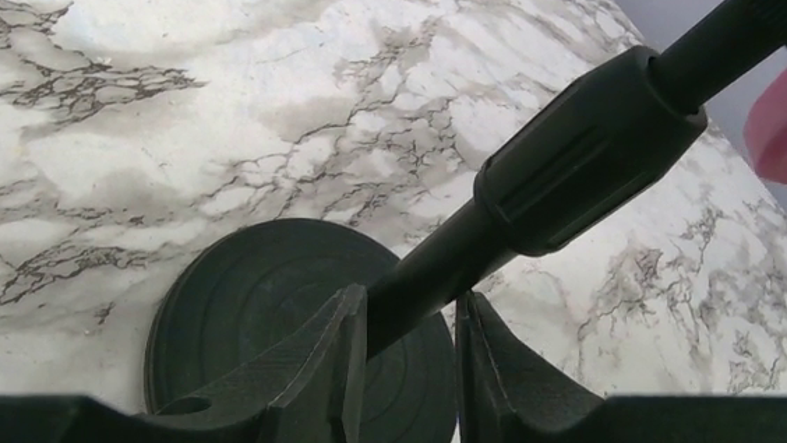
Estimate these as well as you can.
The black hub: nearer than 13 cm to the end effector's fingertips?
Yes.

